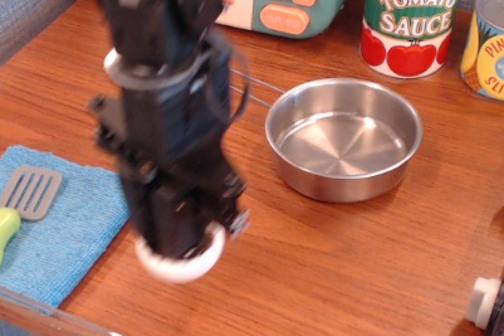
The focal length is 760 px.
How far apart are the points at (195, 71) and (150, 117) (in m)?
0.03
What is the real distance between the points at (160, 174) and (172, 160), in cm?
2.5
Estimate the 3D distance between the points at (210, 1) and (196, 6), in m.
0.01
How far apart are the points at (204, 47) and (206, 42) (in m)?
0.004
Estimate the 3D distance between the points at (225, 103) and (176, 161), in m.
0.04
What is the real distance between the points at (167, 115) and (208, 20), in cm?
4.4
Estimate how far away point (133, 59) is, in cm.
32.0
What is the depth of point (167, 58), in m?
0.31
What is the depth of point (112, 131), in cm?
39.3
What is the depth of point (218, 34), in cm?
34.3
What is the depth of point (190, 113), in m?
0.34
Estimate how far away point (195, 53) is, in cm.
32.9
